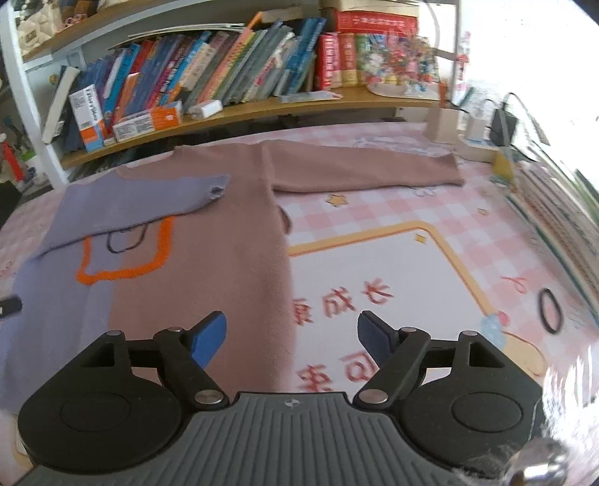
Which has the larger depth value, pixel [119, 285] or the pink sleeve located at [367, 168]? the pink sleeve located at [367, 168]
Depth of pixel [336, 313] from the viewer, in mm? approx. 227 mm
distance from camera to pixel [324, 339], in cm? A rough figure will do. approx. 21 cm
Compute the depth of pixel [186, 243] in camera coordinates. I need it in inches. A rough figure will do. approx. 11 in
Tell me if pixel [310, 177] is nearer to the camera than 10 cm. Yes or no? no
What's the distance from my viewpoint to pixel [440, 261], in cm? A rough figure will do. approx. 26 cm
